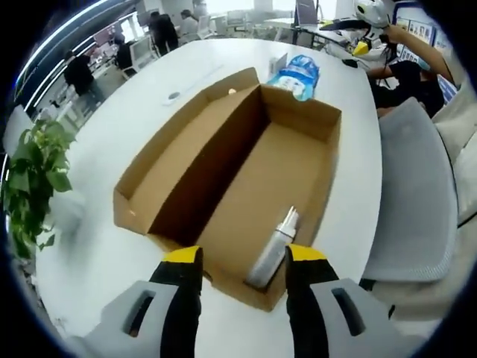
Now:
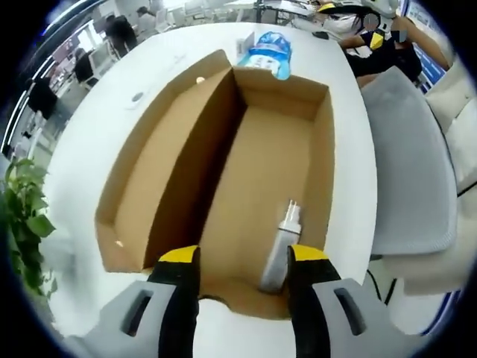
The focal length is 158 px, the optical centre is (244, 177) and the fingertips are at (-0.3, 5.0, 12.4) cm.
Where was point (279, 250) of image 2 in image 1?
[272, 249]
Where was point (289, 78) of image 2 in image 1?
[307, 100]
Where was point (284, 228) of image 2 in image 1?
[281, 230]
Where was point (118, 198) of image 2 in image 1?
[138, 179]
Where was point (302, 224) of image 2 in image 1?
[297, 230]
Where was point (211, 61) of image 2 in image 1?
[242, 76]
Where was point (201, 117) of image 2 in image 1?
[225, 124]
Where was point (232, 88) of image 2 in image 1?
[258, 103]
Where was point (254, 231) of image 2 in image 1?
[253, 229]
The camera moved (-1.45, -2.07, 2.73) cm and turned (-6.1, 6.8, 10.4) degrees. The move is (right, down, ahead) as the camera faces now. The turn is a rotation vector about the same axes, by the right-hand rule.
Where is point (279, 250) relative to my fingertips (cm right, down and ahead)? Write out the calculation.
Match in image 1: (272, 249)
Lens distortion: small
Corrected for the turn = (272, 249) rotated by (6.1, -6.8, -10.4) degrees = (263, 224)
Shift in y = 224 - 250 = -26 px
Pixels from centre = 224 - 177 = 47 px
Depth = (focal length * move down - pixels from centre * move ahead) / shift = (158 * (-2.07) - 47 * 2.73) / (-26) = (-327.06 - 128.31) / (-26) = -455.37 / (-26) = 17.5 cm
Right of the camera: about 4.2 cm
Down from the camera: about 8.9 cm
From the fingertips = (right, down, depth) - fingertips = (4.2, 8.9, 17.5) - (-0.3, 5.0, 12.4) = (4.5, 3.9, 5.1) cm
Between the fingers? no
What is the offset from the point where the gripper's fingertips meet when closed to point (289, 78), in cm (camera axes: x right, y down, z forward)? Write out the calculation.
Match in image 1: (307, 100)
Lens distortion: large, but it mostly cancels out here
Corrected for the turn = (307, 100) rotated by (6.1, -6.8, -10.4) degrees = (273, 72)
Shift in x = 273 - 289 = -16 px
Pixels from centre = 273 - 244 = 29 px
Depth = (focal length * move right - pixels from centre * move ahead) / shift = (158 * (-1.45) - 29 * 2.73) / (-16) = (-229.1 - 79.17) / (-16) = -308.27 / (-16) = 19.3 cm
Right of the camera: about 6.6 cm
Down from the camera: about -14.6 cm
From the fingertips = (right, down, depth) - fingertips = (6.6, -14.6, 19.3) - (-0.3, 5.0, 12.4) = (6.9, -19.6, 6.9) cm
Between the fingers? no
